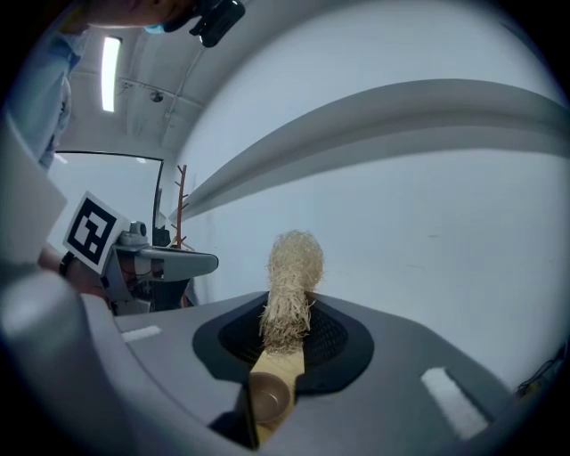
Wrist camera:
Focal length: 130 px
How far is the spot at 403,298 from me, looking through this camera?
Roughly 11.1 in

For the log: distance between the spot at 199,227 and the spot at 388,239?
Roughly 62.3 in

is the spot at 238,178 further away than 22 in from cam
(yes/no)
Yes

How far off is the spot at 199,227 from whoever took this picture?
Roughly 51.9 in

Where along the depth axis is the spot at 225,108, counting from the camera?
Roughly 32.4 in

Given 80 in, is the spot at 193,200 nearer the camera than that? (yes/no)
Yes

